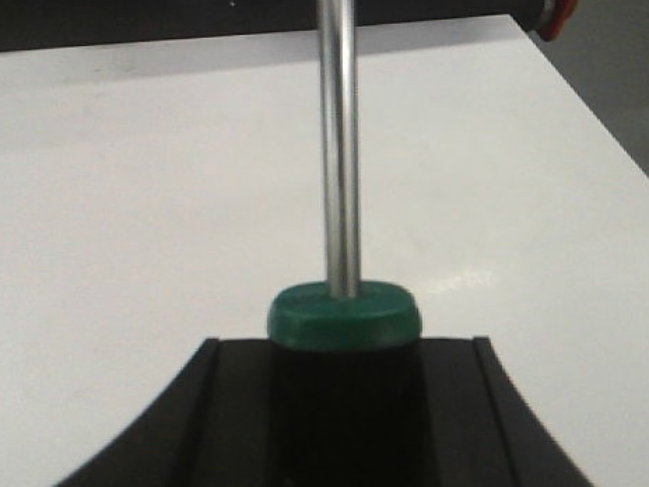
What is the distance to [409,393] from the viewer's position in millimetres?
96

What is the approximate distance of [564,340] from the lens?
1.908ft

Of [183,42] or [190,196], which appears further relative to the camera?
[183,42]

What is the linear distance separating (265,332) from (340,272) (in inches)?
18.06

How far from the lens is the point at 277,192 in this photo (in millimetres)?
654

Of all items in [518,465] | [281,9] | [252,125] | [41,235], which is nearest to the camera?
[518,465]

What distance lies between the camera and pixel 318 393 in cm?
9.4

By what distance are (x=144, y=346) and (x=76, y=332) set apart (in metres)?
0.053

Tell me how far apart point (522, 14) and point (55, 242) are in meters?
0.670

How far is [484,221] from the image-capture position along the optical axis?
659 millimetres

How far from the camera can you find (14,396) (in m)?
0.498

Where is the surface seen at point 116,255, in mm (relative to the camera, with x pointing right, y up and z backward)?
(-173, -9, -586)

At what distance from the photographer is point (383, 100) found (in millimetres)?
764

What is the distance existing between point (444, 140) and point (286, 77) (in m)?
0.191

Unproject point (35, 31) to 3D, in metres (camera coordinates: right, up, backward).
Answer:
(-0.307, 0.226, -0.739)

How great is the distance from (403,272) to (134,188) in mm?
256

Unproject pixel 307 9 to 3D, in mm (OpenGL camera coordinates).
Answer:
(-21, 282, -818)

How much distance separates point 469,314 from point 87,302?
312 millimetres

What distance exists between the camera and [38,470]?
18.43 inches

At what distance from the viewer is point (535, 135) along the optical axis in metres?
0.753

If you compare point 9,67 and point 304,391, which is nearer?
point 304,391

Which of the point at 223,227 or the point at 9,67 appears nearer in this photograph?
the point at 223,227

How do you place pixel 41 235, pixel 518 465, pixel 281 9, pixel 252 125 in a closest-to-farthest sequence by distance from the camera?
pixel 518 465 < pixel 41 235 < pixel 252 125 < pixel 281 9
